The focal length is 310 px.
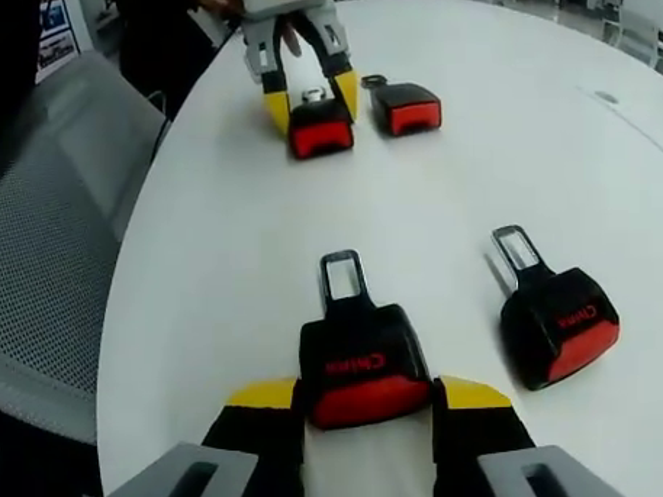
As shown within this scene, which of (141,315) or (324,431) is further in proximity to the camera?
(141,315)

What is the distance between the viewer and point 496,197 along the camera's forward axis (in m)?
0.180

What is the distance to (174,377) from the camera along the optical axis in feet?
0.470

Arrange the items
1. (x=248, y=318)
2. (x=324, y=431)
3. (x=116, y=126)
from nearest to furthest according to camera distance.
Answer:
(x=324, y=431)
(x=248, y=318)
(x=116, y=126)

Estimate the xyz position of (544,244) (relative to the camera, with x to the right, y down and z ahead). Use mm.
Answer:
(126, -3, 150)

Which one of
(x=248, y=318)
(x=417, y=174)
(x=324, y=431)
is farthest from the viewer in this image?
(x=417, y=174)

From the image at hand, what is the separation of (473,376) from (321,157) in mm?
195

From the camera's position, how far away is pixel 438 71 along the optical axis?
1.096ft

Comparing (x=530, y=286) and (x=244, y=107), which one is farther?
(x=244, y=107)

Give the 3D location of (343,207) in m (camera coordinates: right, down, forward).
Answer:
(0.007, -0.027, 0.199)

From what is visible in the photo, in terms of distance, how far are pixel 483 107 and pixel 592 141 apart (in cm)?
12.0

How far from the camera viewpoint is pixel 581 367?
0.309ft

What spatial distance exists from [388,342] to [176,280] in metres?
0.147

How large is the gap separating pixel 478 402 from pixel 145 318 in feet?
0.632

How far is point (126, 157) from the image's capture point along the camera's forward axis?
0.344m

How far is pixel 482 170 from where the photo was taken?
20.0 cm

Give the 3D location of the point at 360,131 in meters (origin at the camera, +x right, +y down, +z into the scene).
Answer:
(0.025, -0.105, 0.258)

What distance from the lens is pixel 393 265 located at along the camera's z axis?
163 millimetres

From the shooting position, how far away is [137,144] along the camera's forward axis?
0.361 meters

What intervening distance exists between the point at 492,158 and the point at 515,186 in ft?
0.114

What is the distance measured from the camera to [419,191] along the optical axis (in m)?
0.196

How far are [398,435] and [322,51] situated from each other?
304 mm

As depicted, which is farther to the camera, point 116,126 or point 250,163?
point 116,126
